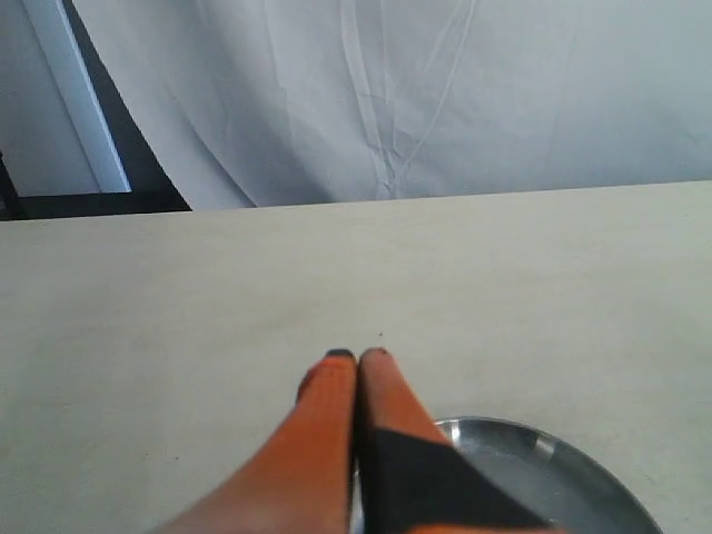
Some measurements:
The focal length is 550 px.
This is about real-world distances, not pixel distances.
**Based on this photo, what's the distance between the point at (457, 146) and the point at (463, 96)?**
Approx. 7.7 centimetres

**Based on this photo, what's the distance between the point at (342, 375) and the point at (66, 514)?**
Approx. 43.1 centimetres

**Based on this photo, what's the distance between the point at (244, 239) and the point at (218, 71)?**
Approx. 24.6 centimetres

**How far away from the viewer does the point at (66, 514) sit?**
Approx. 42.3 centimetres

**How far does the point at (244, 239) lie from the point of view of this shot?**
Approx. 66.7 centimetres

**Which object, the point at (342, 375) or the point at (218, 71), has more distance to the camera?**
The point at (218, 71)

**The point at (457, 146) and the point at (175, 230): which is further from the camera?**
The point at (457, 146)

